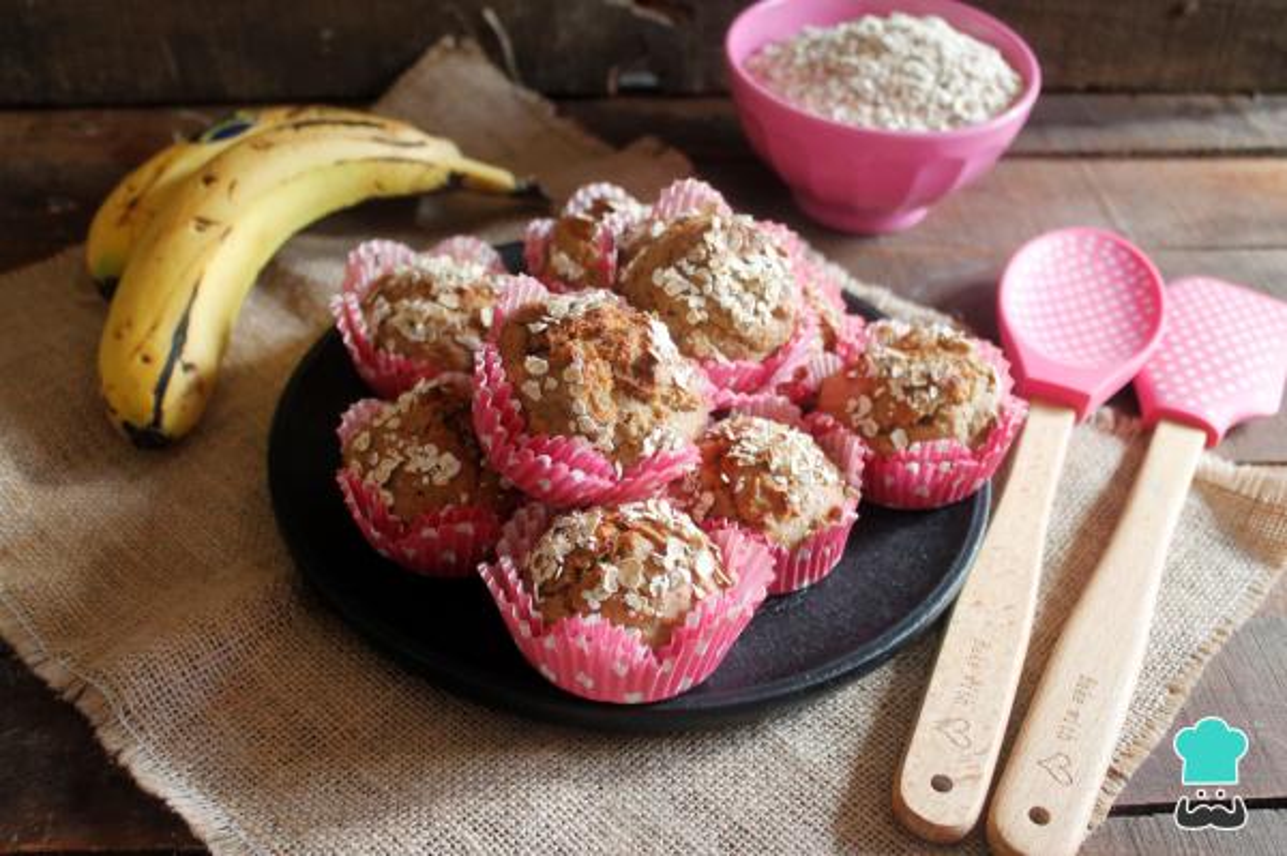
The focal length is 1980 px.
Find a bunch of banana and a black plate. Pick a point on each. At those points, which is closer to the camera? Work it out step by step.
Bunch of banana: at (234, 237), depth ≈ 67.7 cm
Black plate: at (481, 646), depth ≈ 56.4 cm
Comparison: 56.4 < 67.7
Answer: black plate
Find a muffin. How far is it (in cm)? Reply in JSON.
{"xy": [625, 597], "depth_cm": 53.7}
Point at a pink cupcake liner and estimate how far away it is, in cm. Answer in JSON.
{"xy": [616, 646], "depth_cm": 53.2}
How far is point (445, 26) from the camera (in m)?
0.848
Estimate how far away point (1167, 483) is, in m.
0.645
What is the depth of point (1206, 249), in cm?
79.1
